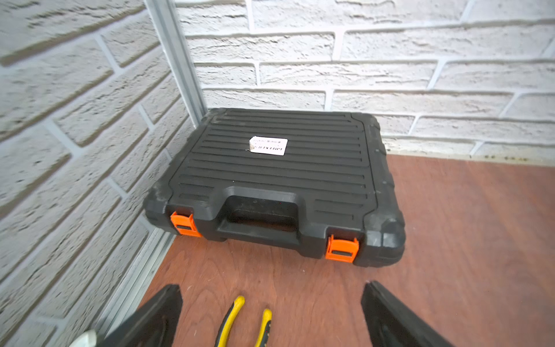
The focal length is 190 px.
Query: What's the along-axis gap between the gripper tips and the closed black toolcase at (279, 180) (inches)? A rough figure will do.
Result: Approximately 8 inches.
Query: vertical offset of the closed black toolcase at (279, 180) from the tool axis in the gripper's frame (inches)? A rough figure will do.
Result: Down 2 inches.
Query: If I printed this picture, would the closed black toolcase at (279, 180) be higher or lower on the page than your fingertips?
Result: Higher.
